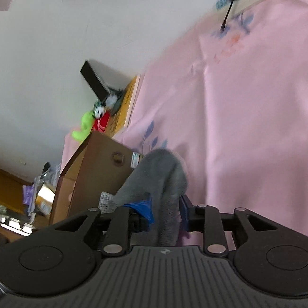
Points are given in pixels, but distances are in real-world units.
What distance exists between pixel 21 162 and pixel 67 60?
4.713 ft

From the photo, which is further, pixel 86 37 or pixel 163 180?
pixel 86 37

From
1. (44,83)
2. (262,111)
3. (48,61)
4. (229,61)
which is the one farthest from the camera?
(44,83)

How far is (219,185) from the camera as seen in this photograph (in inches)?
6.89

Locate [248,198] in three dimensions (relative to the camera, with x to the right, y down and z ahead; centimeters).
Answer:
(8.6, 4.1, 14.3)

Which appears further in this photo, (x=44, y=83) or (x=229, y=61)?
(x=44, y=83)

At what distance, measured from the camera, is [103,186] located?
25.8cm

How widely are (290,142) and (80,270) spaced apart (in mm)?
174

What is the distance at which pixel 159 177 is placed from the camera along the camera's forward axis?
7.92 inches

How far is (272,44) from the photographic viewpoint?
168 mm

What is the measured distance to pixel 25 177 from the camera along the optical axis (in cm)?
177.0

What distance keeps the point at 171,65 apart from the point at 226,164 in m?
0.330

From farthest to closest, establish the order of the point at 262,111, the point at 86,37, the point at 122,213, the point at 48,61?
1. the point at 48,61
2. the point at 86,37
3. the point at 262,111
4. the point at 122,213

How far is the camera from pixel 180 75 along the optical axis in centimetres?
34.3

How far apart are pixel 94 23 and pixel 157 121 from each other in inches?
15.62

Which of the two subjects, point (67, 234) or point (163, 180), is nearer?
point (67, 234)

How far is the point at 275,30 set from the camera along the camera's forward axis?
0.545 ft

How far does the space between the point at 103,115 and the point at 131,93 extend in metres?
0.169

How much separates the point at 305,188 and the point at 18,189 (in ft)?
7.706

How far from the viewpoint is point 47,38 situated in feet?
1.439

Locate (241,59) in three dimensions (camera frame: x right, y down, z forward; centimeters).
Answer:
(12.7, -14.1, 21.2)

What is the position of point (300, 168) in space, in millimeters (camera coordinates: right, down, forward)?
(121, 12, 109)

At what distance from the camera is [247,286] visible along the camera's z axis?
0.038 metres
